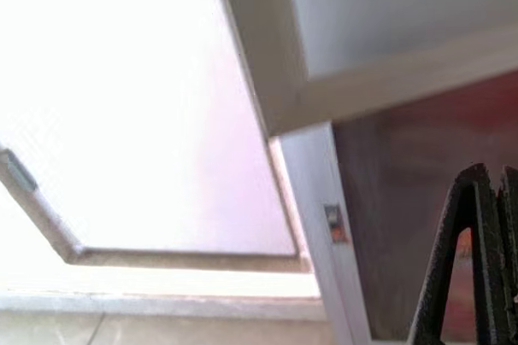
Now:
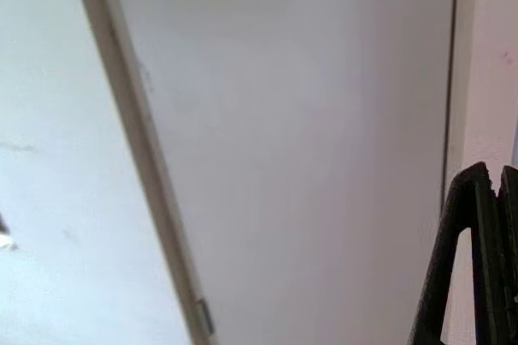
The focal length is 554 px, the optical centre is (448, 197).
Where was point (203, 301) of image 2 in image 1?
[10, 153]
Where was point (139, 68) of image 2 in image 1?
out of view
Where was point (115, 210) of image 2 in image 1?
out of view
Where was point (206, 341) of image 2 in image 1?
[35, 200]
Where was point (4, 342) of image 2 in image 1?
out of view
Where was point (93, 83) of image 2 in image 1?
out of view
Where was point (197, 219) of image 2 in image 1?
out of view
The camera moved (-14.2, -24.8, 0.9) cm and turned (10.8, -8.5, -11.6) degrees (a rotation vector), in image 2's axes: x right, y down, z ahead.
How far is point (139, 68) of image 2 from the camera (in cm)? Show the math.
Same point in image 1: out of view, so can't triangulate
Estimated depth ≈ 87.9 cm
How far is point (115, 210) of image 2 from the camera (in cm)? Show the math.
Same point in image 1: out of view, so can't triangulate
Estimated depth ≈ 103.6 cm
